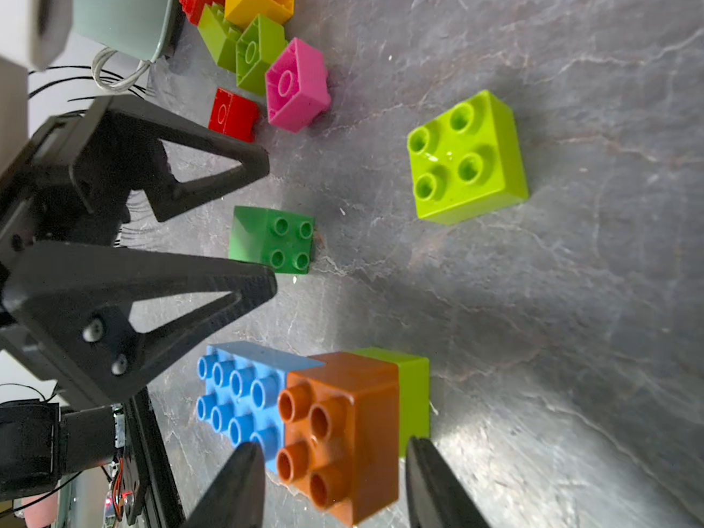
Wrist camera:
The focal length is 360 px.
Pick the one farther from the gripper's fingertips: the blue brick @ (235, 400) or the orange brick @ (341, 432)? the blue brick
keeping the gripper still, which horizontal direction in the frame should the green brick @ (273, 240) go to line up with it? right
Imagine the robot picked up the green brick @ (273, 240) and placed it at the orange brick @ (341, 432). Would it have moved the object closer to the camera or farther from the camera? closer
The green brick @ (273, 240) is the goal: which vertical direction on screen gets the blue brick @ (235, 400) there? up
